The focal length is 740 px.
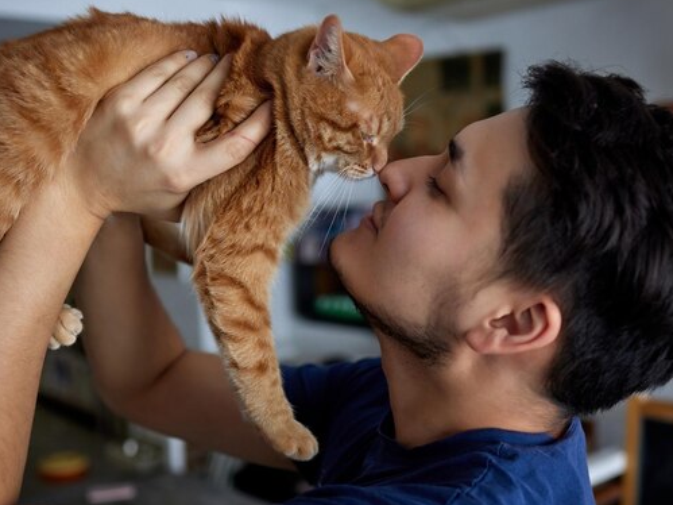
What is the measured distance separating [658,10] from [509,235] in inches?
111

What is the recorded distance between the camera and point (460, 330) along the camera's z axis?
0.90 meters

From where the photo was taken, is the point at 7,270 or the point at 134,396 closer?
the point at 7,270

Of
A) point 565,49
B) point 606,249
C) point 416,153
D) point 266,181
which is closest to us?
point 606,249

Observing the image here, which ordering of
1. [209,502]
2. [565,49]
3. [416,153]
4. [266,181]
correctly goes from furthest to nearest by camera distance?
[416,153]
[565,49]
[209,502]
[266,181]

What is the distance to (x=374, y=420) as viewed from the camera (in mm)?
1053

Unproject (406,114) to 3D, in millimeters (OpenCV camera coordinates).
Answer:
(134, -265, 1422)

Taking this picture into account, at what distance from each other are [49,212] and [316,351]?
3992 mm

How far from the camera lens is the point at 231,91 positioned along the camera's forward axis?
109 cm

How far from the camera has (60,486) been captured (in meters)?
3.01

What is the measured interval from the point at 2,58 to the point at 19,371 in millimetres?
499

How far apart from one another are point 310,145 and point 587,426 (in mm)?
2638

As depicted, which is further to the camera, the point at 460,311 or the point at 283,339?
the point at 283,339

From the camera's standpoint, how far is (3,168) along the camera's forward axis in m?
1.04

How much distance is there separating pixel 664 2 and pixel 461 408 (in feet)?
9.41

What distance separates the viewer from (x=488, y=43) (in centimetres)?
393

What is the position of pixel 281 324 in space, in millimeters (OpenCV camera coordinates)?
(-371, 484, 5008)

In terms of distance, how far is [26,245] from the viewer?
0.90 m

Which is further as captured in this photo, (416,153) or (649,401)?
(416,153)

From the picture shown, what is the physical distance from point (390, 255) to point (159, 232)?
0.53m

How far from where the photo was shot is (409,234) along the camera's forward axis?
35.2 inches

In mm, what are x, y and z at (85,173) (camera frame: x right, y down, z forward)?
(-323, -102, 966)

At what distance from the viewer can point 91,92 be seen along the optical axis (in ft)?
3.44
